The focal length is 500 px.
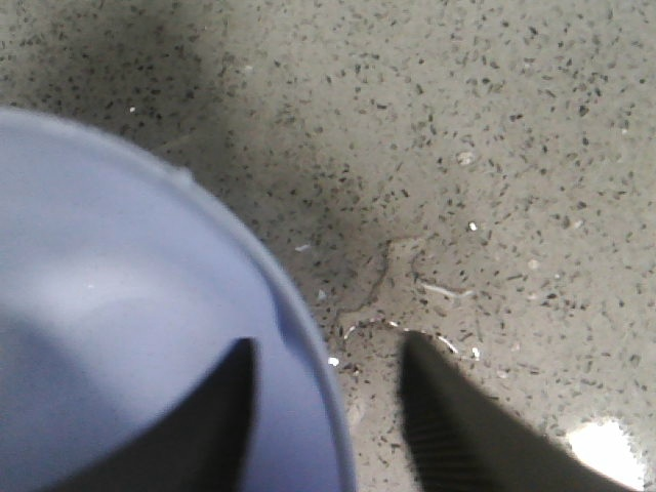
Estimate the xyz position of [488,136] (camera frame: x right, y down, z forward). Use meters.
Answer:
(0.050, -0.032, 0.162)

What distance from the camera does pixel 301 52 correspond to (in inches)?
6.67

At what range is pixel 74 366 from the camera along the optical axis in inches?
6.53

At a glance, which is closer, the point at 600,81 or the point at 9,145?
the point at 9,145

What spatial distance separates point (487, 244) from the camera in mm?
161

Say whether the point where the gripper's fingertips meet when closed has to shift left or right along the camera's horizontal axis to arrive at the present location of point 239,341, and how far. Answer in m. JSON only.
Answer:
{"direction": "left", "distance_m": 0.021}

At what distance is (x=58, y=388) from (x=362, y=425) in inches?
3.92

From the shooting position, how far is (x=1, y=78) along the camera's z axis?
181mm

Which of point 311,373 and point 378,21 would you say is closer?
point 311,373

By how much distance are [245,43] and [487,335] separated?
12.6 centimetres

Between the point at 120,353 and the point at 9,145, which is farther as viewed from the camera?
the point at 120,353

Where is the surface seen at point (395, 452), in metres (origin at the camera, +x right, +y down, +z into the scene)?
(0.020, 0.070, 0.162)

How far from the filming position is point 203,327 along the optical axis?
0.16 metres

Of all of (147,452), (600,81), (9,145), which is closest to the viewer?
(147,452)

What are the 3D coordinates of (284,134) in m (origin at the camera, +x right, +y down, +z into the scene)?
(-0.016, -0.034, 0.169)

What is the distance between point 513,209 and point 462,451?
0.344ft

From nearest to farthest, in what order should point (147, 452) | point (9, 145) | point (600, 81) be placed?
1. point (147, 452)
2. point (9, 145)
3. point (600, 81)

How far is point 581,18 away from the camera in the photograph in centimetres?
16.0

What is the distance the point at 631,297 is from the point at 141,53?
0.589 feet

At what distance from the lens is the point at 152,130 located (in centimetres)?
17.4

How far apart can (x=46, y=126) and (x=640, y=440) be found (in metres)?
0.19

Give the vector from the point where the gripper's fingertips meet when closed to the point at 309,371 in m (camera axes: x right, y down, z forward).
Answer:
(-0.007, 0.007, 0.025)

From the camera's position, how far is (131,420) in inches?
6.46

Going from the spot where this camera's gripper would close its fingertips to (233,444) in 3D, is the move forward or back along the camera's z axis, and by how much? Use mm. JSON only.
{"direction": "back", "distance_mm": 29}

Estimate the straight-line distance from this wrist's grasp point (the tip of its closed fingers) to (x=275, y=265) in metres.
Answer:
0.05

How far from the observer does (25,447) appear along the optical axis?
0.535 feet

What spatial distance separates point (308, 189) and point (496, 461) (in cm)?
11.5
